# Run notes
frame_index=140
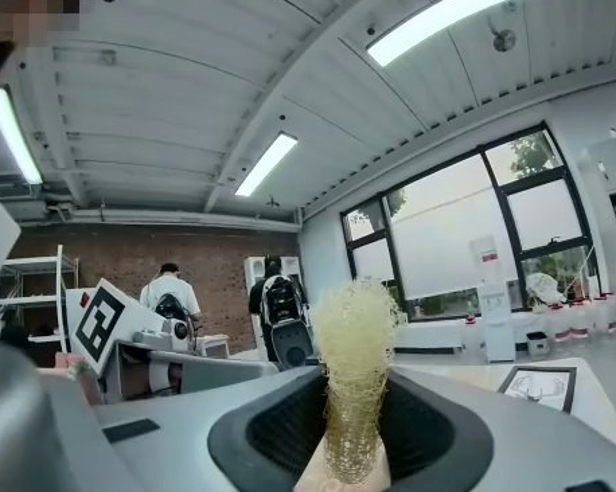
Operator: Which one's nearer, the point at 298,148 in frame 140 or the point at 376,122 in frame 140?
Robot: The point at 376,122 in frame 140
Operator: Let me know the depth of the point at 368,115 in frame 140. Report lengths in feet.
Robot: 6.9 ft
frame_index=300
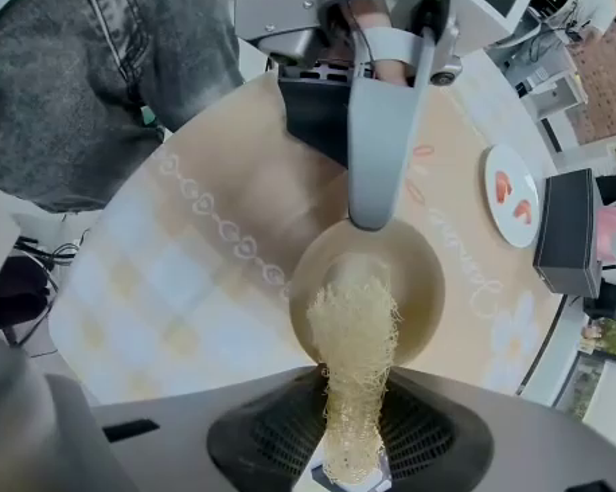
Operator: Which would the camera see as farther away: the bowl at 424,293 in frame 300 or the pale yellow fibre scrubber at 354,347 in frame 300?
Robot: The bowl
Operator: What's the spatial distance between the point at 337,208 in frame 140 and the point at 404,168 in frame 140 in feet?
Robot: 4.7 ft
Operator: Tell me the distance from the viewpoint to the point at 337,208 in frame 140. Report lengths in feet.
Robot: 12.3 ft
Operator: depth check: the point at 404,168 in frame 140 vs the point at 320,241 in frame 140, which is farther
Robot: The point at 320,241 in frame 140
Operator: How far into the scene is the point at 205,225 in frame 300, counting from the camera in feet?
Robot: 0.6 ft
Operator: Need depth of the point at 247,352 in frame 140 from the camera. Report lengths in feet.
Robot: 10.4 ft
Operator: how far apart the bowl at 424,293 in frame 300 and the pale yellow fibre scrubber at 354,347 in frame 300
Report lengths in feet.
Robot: 0.3 ft
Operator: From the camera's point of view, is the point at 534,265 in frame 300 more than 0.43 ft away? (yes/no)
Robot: Yes
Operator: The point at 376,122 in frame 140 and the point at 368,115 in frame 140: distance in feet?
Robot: 0.6 ft
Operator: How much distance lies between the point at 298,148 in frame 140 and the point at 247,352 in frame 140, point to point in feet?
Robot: 10.6 ft
